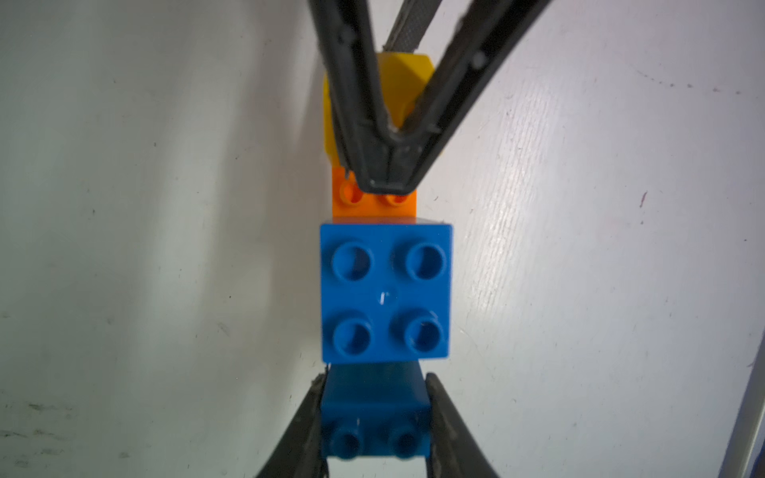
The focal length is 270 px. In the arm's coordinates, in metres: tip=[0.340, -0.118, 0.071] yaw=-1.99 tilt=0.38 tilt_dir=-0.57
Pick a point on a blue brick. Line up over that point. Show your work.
Blue brick: at (374, 417)
Spot straight below the gripper: (377, 387)
Gap right in the image: about -0.003 m
Gap up in the image: about 0.006 m, ignoring height (the point only appears below the landing spot because of the viewpoint)
Image right, in the arm's axes = (cos(yaw), sin(yaw)) = (cos(-1.99), sin(-1.99)) = (-0.407, -0.913)
Image up, in the arm's axes = (-sin(yaw), cos(yaw)) = (0.913, -0.407)
Move = gap right * image right + gap up * image up = -0.003 * (-0.407, -0.913) + 0.006 * (0.913, -0.407) = (0.007, 0.000) m
Goal = tip + move = (0.340, -0.118) + (0.007, 0.000) = (0.347, -0.118) m
Distance to move = sqrt(0.007^2 + 0.000^2) = 0.007 m
Lined up before the move (within 0.02 m)? 0.007 < 0.02, so yes
